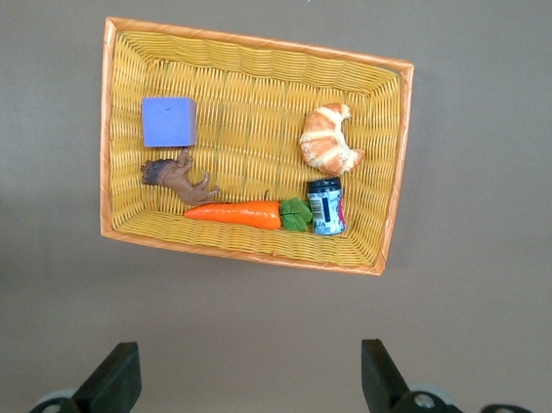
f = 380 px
jaw tip to the purple cube distance:
15 inches
